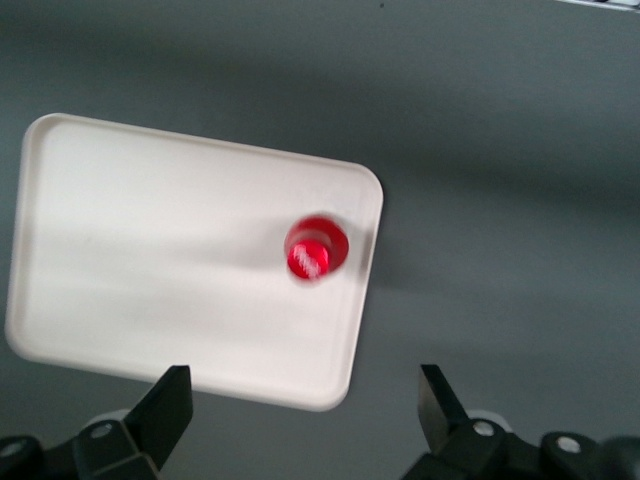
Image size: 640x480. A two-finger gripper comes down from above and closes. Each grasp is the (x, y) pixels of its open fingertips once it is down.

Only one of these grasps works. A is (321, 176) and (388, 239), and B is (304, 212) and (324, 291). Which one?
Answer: B

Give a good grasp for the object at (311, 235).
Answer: [[314, 298], [318, 206]]

